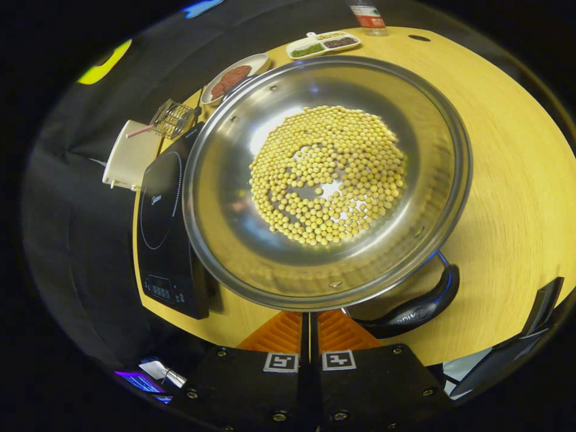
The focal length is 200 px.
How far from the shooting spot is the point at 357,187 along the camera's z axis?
0.546 feet

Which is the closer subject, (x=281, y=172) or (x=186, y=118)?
(x=281, y=172)

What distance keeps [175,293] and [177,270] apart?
5.0 centimetres

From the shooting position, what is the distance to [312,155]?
0.191m

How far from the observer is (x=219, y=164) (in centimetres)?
22.0

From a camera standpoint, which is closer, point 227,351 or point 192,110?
point 227,351

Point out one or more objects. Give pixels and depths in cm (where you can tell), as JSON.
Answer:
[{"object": "divided dish", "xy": [323, 43]}, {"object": "wooden counter", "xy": [520, 180]}, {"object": "steel pot", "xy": [327, 180], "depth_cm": 18.2}, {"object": "induction cooktop", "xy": [165, 234], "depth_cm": 26.9}]

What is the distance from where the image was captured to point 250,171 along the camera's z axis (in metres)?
0.228

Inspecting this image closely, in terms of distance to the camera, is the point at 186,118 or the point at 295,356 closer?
the point at 295,356

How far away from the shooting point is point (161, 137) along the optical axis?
47.7 cm

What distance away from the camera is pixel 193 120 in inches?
15.29

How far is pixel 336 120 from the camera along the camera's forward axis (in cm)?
18.5

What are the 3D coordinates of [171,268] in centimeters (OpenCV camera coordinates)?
(-18.7, 9.2, 25.4)

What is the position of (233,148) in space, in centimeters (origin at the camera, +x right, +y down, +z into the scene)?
(-7.1, -9.7, 22.4)

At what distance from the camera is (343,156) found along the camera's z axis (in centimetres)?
17.6

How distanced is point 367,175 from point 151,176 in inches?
16.77

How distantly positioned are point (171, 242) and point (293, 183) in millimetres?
214

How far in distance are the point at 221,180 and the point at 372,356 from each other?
233mm
